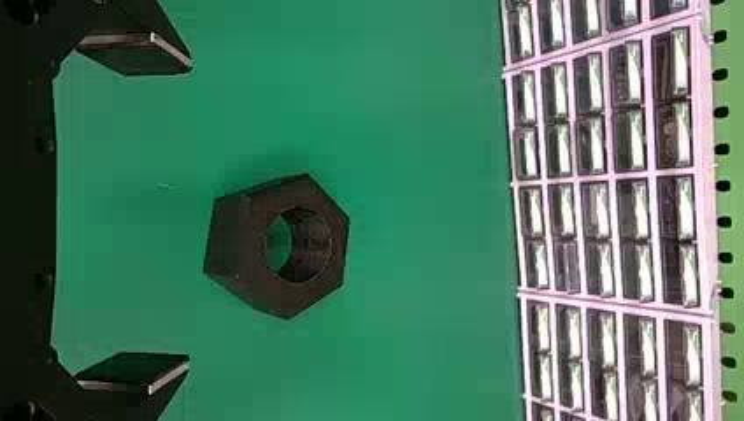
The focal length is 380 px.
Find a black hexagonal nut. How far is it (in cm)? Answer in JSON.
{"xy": [283, 292], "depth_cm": 24.3}
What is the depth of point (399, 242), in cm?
39.1
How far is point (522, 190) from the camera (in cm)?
55.4
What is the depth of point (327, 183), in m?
0.328
